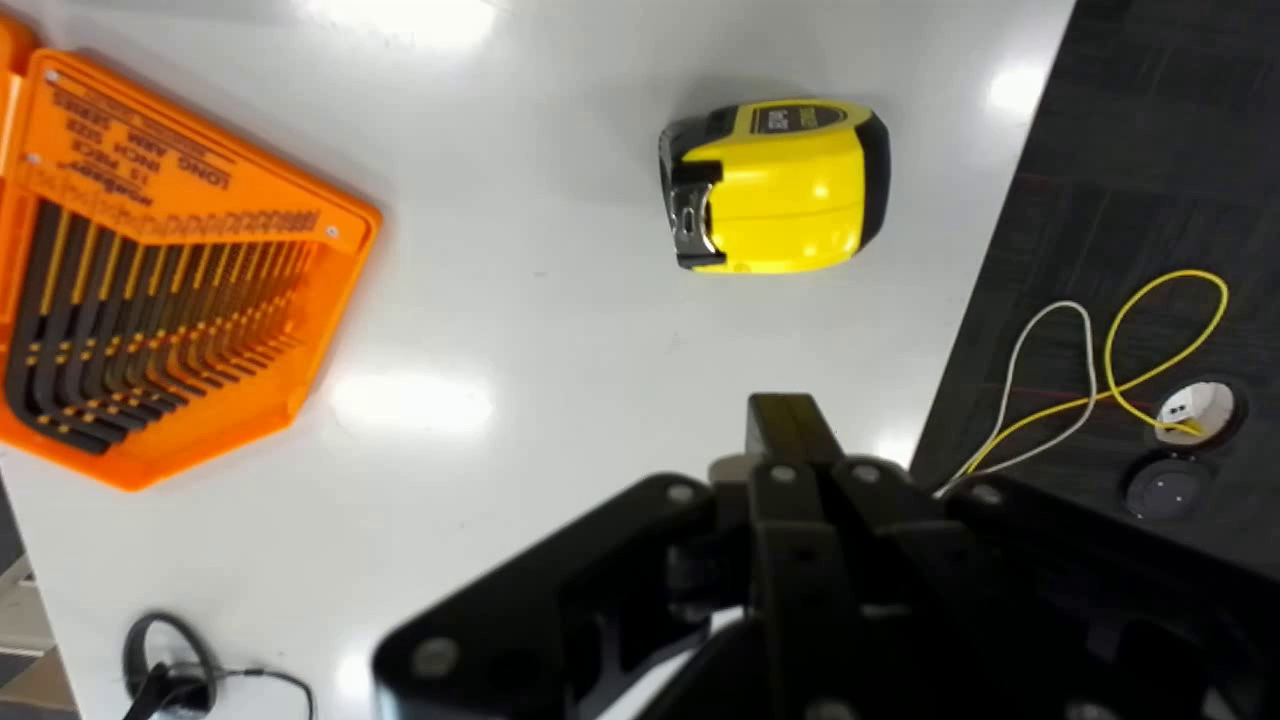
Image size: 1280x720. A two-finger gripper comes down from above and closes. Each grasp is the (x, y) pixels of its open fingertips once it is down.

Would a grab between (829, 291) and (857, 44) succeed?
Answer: Yes

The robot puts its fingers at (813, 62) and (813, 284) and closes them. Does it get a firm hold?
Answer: Yes

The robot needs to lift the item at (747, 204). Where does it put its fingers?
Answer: [[770, 293], [786, 66]]

